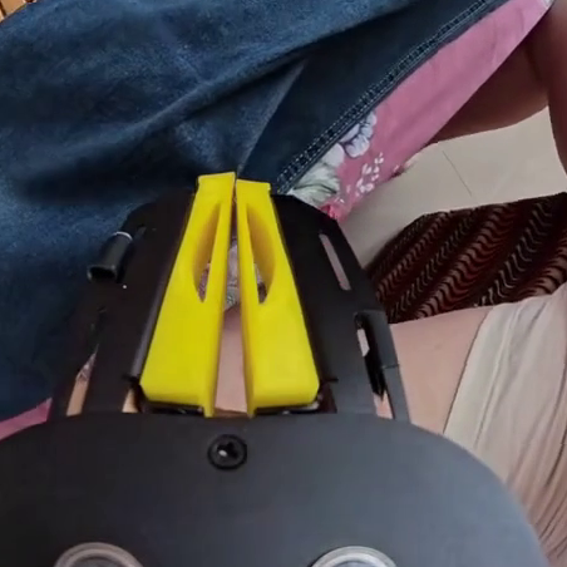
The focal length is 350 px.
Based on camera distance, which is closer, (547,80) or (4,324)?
(4,324)

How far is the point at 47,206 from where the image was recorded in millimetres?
192

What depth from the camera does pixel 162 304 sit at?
78 mm

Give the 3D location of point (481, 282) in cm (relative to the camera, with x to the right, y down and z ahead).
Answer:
(25.1, 1.2, 42.2)

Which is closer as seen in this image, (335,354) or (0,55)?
(335,354)

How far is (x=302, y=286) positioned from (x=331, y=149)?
0.183 m

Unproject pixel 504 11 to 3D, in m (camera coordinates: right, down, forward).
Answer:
(0.254, -0.263, 0.260)

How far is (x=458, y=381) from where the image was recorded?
219 mm

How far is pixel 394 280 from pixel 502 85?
1.225 ft

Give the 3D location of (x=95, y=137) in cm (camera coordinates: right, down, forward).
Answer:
(-12.1, -8.8, 19.1)

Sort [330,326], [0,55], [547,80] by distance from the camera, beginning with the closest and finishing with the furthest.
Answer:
[330,326] < [0,55] < [547,80]

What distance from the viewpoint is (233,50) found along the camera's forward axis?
20.0cm

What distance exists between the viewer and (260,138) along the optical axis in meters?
0.219

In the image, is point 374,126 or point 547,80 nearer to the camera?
point 374,126

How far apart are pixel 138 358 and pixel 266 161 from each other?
0.602 feet

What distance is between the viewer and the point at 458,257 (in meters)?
0.497

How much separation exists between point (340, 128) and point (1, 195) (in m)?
0.243

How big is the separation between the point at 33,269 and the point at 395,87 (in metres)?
0.294

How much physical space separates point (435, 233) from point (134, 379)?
63.2 centimetres

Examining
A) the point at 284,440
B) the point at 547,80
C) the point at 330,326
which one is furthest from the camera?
the point at 547,80

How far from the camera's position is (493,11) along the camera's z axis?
25.2cm

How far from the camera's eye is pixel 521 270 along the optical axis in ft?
1.211

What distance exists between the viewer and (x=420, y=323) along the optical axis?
287 mm
